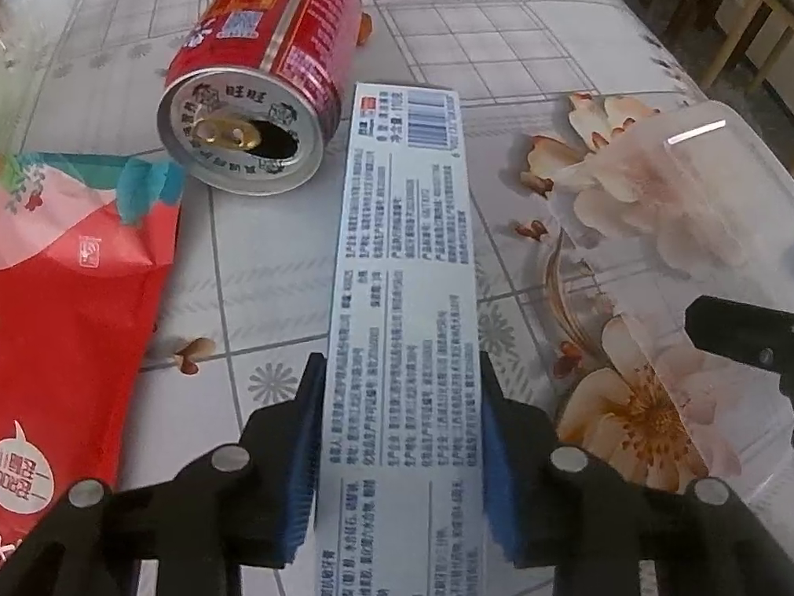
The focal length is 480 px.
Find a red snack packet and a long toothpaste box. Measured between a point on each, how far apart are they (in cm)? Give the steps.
Red snack packet: at (21, 321), depth ≈ 13.6 cm
Long toothpaste box: at (400, 573), depth ≈ 7.6 cm
Gap in the image plane ≈ 13.9 cm
Depth gap = 13.6 − 7.6 = 6.0 cm
Total distance = √(gap in the image plane² + depth gap²) = √(13.9² + 6.0²) = 15.1 cm
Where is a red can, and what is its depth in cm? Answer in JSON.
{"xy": [257, 79], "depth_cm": 12.8}
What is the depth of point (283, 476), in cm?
7.4
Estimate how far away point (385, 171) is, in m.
0.129
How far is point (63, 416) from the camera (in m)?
0.121
